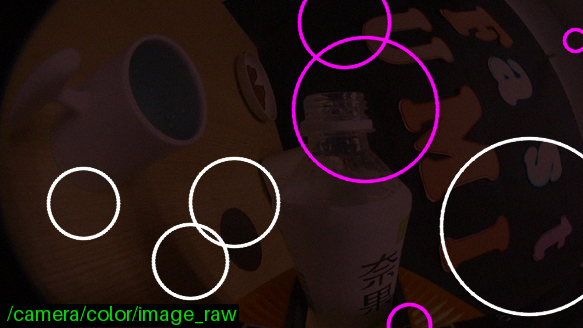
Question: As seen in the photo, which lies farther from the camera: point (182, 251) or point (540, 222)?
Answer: point (540, 222)

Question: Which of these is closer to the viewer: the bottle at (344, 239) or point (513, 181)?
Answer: the bottle at (344, 239)

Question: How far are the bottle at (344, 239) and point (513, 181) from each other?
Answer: 92.0 centimetres

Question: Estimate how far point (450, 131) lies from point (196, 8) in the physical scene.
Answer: 79.7 centimetres

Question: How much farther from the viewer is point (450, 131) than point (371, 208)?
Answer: 57.3 centimetres

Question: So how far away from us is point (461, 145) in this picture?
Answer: 64.1 centimetres

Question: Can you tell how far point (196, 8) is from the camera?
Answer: 36.4 centimetres

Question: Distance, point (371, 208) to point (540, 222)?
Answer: 108.2 centimetres

